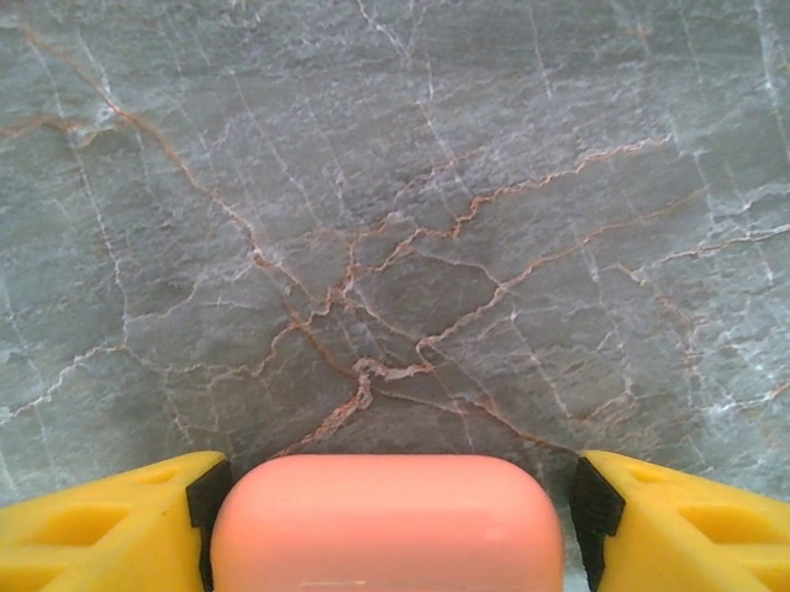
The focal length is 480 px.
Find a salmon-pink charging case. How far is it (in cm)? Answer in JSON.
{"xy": [343, 523], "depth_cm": 7.4}
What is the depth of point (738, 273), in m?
0.087
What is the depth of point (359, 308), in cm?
8.9
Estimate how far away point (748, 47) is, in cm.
8.1
